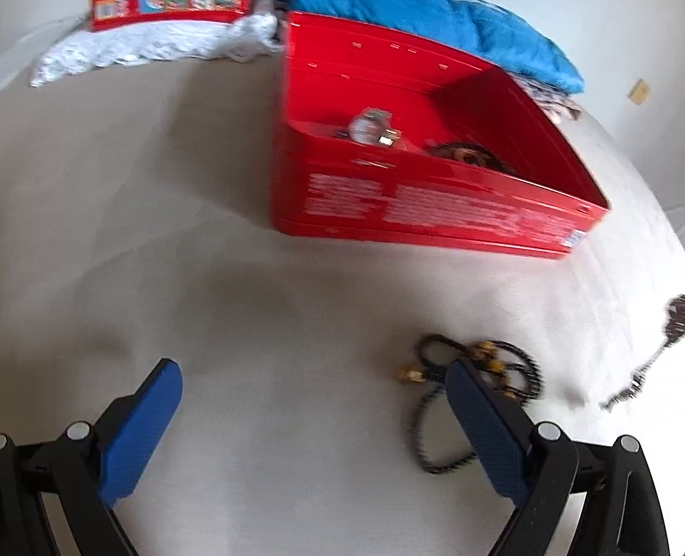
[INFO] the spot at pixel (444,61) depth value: 11.9 inches
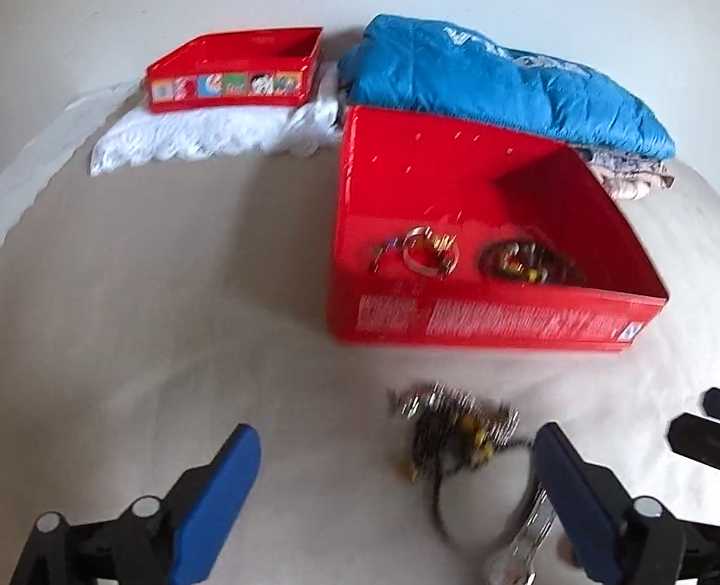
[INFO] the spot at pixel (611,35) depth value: 20.2 inches
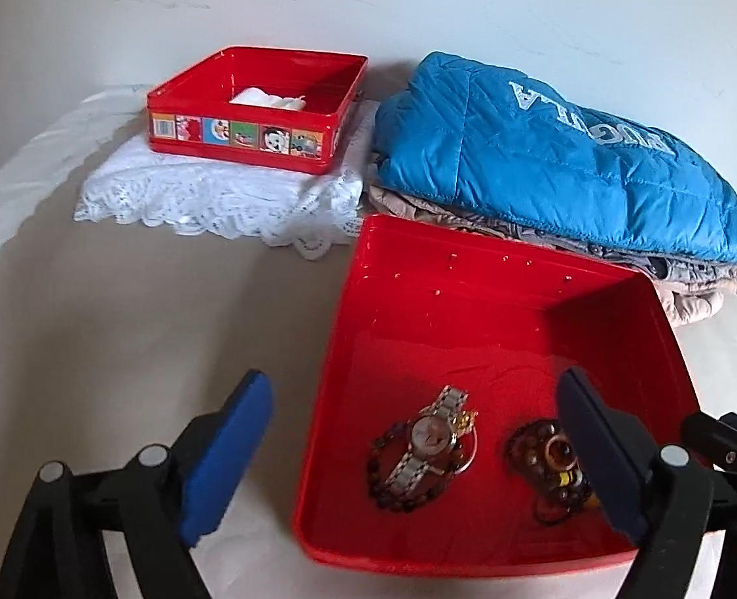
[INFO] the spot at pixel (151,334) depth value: 10.9 inches
